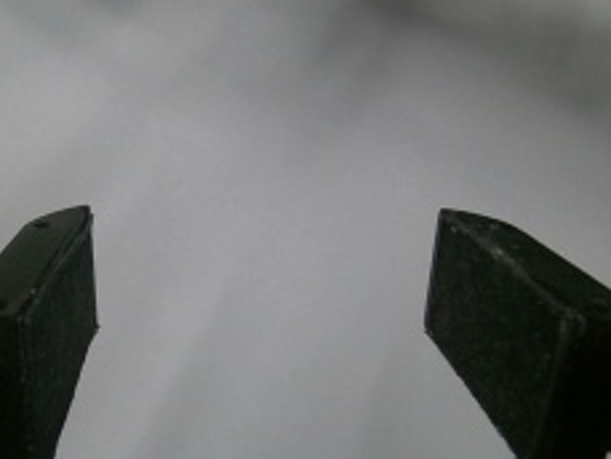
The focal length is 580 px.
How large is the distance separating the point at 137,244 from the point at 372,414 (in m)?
0.101

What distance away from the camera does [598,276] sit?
0.270 m

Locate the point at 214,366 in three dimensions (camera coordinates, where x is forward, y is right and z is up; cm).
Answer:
(19.2, -3.1, -4.6)

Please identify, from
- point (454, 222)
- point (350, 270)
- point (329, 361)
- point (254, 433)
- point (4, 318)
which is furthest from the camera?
point (350, 270)

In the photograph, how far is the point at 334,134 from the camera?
10.31 inches

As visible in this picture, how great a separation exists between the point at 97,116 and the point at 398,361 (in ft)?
0.494

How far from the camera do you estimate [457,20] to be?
0.329 m

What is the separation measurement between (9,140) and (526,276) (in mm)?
193

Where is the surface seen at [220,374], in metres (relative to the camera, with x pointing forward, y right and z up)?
(0.191, -0.029, -0.049)

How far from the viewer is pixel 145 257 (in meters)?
0.203

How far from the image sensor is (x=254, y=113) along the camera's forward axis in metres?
0.253

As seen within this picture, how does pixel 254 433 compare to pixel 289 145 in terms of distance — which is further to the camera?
pixel 289 145

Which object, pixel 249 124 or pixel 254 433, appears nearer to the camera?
pixel 254 433

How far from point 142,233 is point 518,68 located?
22.2 cm

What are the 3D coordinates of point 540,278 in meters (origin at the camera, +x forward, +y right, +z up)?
(0.084, 0.031, -0.007)

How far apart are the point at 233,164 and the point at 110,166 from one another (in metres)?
0.050

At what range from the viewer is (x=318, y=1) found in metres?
0.304

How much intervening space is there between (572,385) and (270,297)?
142 millimetres

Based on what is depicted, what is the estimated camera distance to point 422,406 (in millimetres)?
211

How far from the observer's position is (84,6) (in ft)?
0.831

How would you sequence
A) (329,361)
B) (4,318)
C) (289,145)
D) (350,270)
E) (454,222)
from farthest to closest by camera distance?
(289,145) → (350,270) → (329,361) → (454,222) → (4,318)

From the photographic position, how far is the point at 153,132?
0.231 metres

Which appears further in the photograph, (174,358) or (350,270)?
(350,270)
